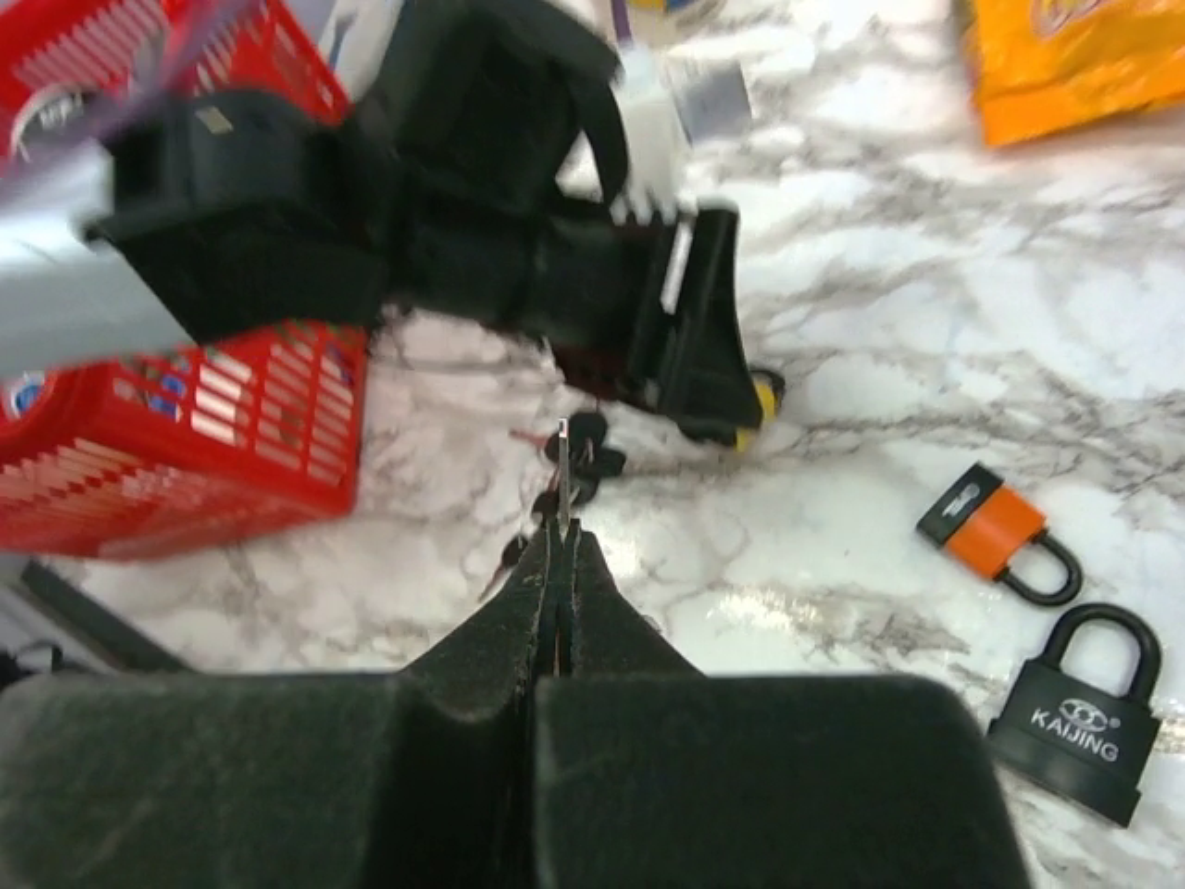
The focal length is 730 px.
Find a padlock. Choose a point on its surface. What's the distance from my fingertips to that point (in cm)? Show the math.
Where the fingertips would meet: at (567, 544), depth ≈ 14.9 cm
Padlock: at (1076, 739), depth ≈ 30.2 cm
Forward = object depth - fingertip depth = 30.2 - 14.9 = 15.3 cm
Right of the fingertips ≈ 20.7 cm
Down from the fingertips ≈ 10.3 cm
Distance = √(forward² + right² + down²) = √(15.3² + 20.7² + 10.3²) = 27.7 cm
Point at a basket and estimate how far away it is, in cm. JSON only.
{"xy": [154, 454], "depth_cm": 39.6}
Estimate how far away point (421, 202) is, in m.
0.26
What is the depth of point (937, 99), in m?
0.48
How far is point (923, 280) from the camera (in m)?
0.43
